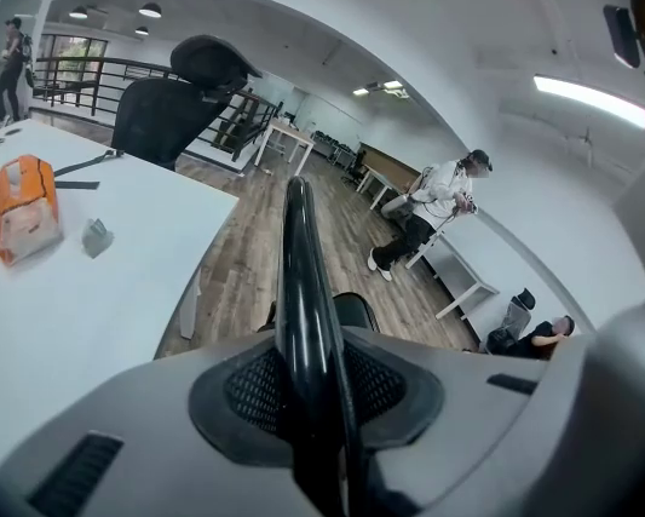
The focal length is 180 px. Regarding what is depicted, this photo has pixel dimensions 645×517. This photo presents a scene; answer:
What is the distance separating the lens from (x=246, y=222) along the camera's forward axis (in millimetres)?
1532

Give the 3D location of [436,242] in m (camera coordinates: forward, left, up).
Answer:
(3.235, -2.215, 0.268)

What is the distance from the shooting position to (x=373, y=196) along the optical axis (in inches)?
216.25

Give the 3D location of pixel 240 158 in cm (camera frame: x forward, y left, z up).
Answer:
(229.7, 122.6, 149.4)

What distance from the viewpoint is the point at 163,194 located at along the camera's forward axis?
0.251 metres

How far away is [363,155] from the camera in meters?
4.898

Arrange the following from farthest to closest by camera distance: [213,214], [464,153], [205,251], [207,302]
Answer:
1. [464,153]
2. [207,302]
3. [213,214]
4. [205,251]

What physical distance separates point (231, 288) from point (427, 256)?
11.545ft

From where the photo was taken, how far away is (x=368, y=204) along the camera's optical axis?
4591 millimetres

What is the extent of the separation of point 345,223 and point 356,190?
9.334ft

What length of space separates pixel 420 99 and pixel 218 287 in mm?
3324

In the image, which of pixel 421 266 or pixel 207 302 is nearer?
pixel 207 302

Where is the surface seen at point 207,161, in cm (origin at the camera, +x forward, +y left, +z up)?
(190.4, 150.6, 125.4)

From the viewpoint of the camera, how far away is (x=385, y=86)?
3206 mm

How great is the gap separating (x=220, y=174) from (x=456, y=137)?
359.6cm

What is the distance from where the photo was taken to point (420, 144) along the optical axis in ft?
12.592

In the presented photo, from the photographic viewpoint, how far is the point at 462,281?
2.735 metres

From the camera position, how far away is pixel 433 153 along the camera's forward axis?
347.2 centimetres

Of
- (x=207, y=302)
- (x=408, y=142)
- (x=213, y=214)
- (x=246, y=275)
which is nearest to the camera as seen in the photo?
(x=213, y=214)

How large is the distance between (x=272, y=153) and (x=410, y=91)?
3.110 m

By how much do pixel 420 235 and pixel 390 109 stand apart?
569.6 centimetres

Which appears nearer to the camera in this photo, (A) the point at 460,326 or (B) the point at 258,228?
(B) the point at 258,228

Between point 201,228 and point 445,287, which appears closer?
point 201,228
